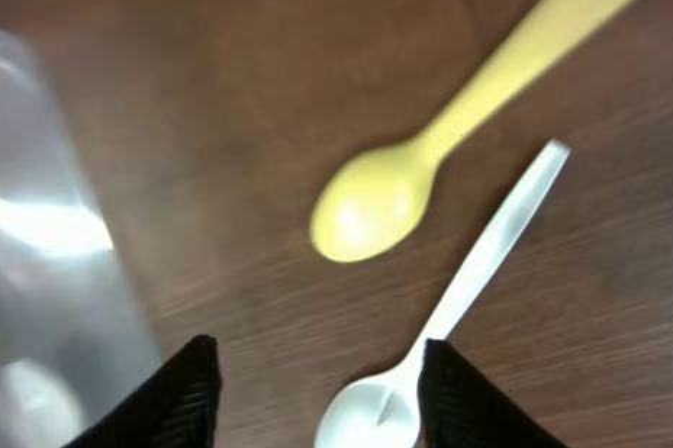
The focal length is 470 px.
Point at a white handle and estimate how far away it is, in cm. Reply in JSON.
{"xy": [505, 226], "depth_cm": 17.3}
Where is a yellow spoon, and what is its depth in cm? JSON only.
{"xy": [370, 209], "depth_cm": 16.9}
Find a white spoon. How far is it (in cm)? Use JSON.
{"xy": [370, 419], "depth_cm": 19.4}
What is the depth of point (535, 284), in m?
0.176
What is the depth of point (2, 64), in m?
0.197
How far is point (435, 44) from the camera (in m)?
0.170
